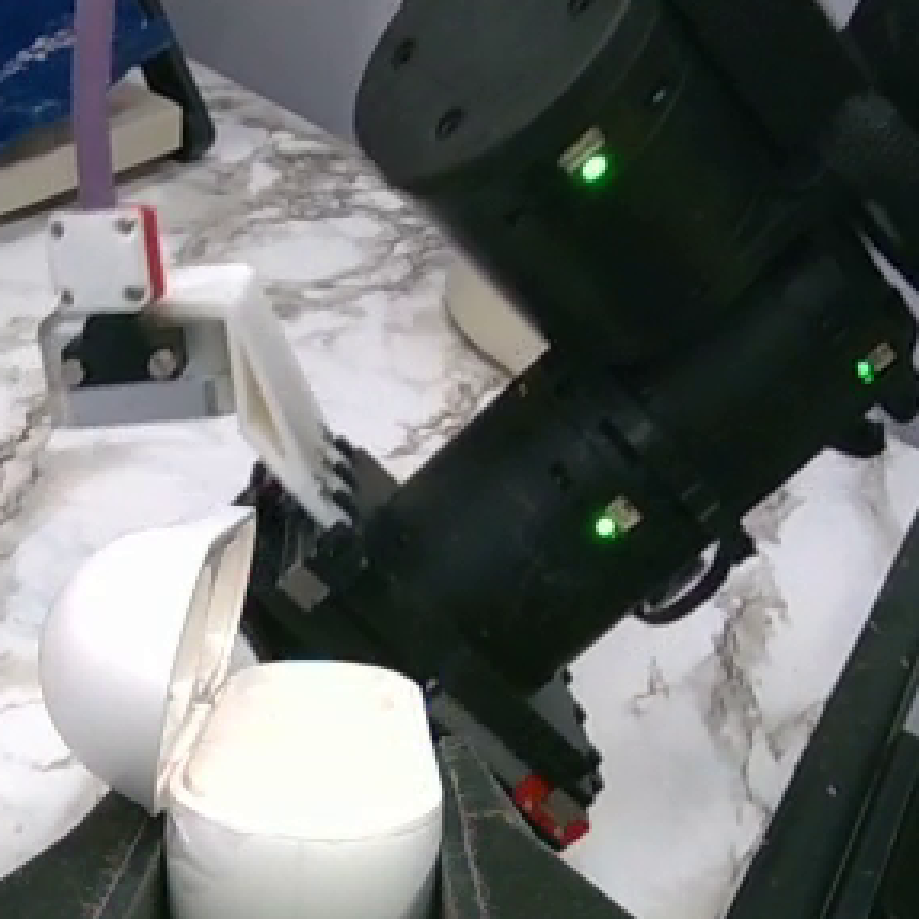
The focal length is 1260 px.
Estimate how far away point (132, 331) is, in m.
0.250
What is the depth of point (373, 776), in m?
0.108
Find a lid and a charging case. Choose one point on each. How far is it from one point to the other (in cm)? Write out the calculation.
Lid: pixel (139, 635), depth ≈ 10.2 cm
Charging case: pixel (286, 773), depth ≈ 10.7 cm
Difference across the image ≈ 1.7 cm
Depth difference = 10.7 − 10.2 = 0.5 cm
Straight-line distance = √(difference across the image² + depth difference²) = √(1.7² + 0.5²) = 1.8 cm
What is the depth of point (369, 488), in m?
0.292
